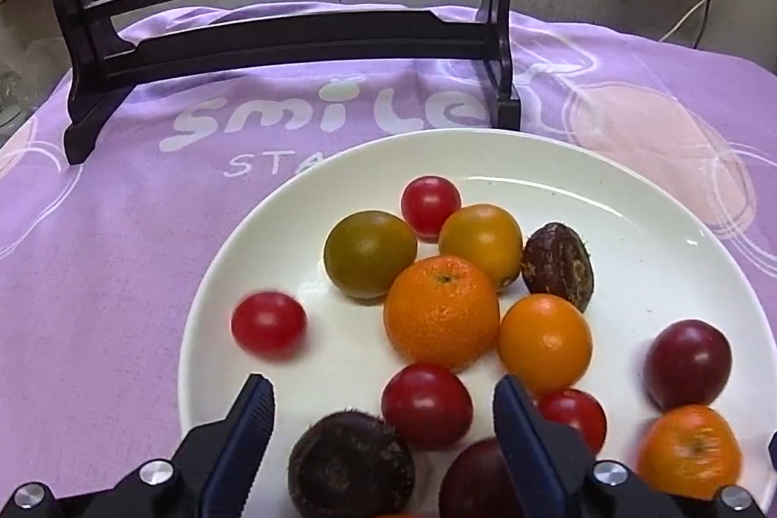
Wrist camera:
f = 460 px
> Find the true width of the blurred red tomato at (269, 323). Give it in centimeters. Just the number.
3.1
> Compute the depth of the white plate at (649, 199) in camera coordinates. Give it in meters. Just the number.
0.215
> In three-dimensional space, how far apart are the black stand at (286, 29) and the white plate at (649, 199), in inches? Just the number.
11.1
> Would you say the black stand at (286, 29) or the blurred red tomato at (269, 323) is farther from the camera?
black stand
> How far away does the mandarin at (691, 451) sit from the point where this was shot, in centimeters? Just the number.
12.1
